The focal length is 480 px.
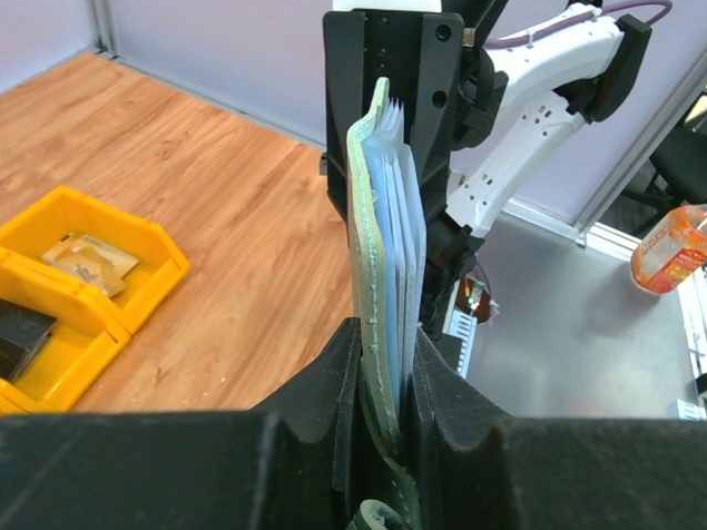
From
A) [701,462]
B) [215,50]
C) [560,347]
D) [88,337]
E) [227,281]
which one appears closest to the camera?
[701,462]

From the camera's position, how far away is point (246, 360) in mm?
604

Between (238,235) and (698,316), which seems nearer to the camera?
(238,235)

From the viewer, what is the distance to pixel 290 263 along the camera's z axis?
71.7 centimetres

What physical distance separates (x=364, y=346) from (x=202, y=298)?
581mm

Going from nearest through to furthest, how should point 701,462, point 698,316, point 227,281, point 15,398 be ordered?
point 701,462, point 15,398, point 227,281, point 698,316

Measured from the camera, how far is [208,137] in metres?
0.86

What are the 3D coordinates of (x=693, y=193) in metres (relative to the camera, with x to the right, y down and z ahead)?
(1.465, -0.311, 1.953)

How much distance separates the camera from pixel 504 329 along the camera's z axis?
2.366 feet

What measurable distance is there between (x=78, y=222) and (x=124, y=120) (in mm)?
276

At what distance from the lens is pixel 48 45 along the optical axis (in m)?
0.89

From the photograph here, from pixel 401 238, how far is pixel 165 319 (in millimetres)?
571

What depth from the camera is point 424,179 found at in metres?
0.24

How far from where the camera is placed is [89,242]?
652mm

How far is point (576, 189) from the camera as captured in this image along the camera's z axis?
873 millimetres

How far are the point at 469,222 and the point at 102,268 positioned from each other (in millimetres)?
467

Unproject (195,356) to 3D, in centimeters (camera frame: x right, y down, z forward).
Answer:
(-18.9, 11.1, 59.4)

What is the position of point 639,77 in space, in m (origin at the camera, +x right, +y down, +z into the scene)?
(0.441, -0.289, 0.705)

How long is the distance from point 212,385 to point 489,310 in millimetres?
414

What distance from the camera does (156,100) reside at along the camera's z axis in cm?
89.8

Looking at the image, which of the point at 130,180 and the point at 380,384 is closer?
the point at 380,384

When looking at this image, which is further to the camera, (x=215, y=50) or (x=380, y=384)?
(x=215, y=50)

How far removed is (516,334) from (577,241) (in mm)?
298
